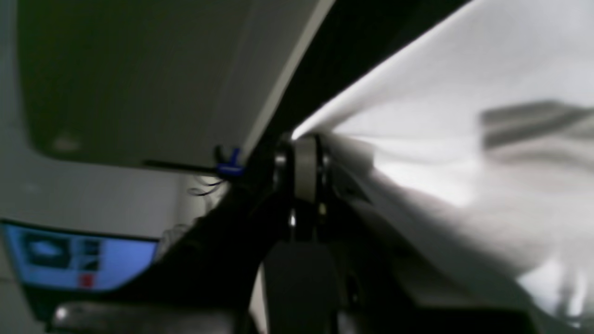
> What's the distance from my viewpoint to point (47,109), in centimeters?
~46.3 cm
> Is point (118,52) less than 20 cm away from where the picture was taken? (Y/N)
N
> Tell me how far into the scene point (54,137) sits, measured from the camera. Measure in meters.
~0.505 m
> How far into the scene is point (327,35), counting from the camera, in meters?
~0.384 m
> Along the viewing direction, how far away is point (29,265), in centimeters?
~70.0 cm
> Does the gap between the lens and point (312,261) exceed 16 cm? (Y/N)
Y
